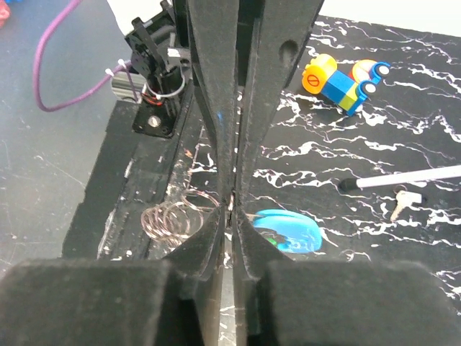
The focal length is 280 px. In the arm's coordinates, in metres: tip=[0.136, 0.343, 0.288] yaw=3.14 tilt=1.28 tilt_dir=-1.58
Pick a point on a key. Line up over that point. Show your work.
Key: at (407, 198)
Where the gripper would land: (228, 213)
Error right in the picture ≈ 0.290 m
Error up in the picture ≈ 0.102 m
Picture right, in the arm's axes = (cos(yaw), sin(yaw)) = (cos(3.14), sin(3.14)) = (-1.000, 0.002)
Picture up, in the arm's axes = (-sin(yaw), cos(yaw)) = (-0.002, -1.000)
Move = error right × picture right + error up × picture up = 0.290 × (-1.000, 0.002) + 0.102 × (-0.002, -1.000) = (-0.290, -0.101) m
Goal = tip + move = (0.136, 0.343) + (-0.290, -0.101) = (-0.154, 0.242) m
Distance to move = √((-0.290)² + (-0.101)²) = 0.307 m
Lined up to begin with (within 0.02 m)? 0.307 ≥ 0.02, so no
